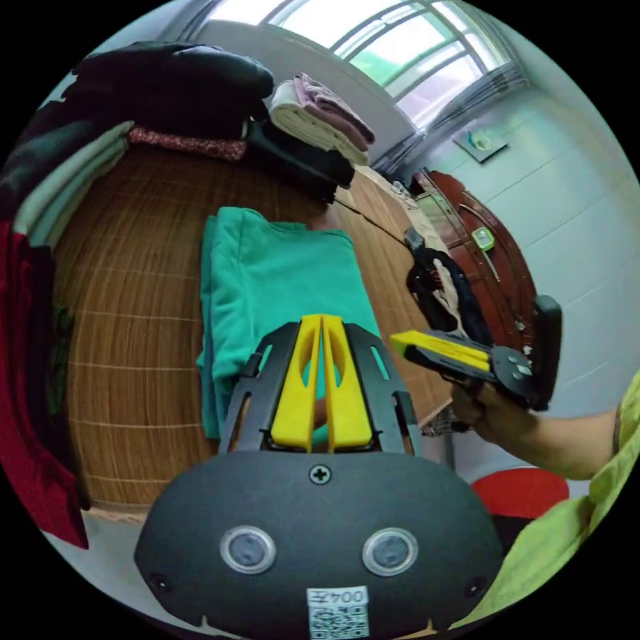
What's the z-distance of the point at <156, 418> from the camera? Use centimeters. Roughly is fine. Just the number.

21

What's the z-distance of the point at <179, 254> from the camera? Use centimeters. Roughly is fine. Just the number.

33

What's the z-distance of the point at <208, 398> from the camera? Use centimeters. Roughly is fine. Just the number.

25

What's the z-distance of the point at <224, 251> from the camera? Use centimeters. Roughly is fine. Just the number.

29

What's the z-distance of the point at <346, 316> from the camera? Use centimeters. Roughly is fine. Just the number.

41

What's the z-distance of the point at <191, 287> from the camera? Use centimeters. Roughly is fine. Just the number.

32

